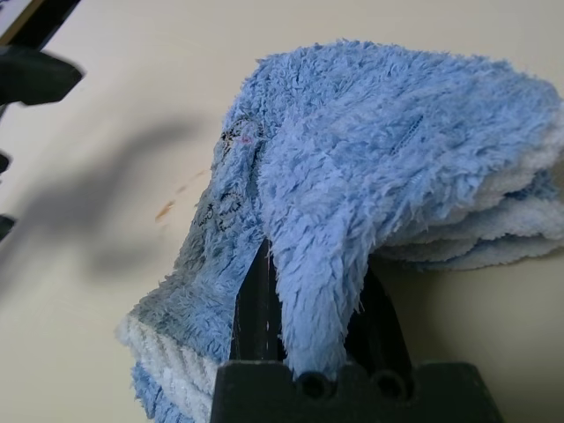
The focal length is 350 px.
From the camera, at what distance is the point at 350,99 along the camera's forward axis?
0.100 meters

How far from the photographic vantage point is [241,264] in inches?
4.17

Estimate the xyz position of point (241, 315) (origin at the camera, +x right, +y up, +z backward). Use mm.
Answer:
(-8, -25, -83)

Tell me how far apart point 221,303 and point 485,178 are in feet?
0.245

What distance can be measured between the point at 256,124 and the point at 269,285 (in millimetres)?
55

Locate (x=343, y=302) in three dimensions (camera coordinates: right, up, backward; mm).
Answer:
(13, -18, -68)

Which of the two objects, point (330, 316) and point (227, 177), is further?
point (227, 177)

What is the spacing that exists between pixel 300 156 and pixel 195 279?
0.050 meters

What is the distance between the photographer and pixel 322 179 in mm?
82

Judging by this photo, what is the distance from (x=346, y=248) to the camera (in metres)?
0.069

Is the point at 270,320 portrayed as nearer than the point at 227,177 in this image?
Yes

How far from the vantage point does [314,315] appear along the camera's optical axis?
67 mm

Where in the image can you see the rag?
[379,159]

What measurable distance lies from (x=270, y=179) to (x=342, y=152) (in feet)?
0.072

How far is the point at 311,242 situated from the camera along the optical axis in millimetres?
73

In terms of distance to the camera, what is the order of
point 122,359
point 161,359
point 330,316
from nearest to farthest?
point 330,316 < point 161,359 < point 122,359

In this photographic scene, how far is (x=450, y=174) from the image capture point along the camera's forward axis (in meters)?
0.072

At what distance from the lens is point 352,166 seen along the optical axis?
8.1cm
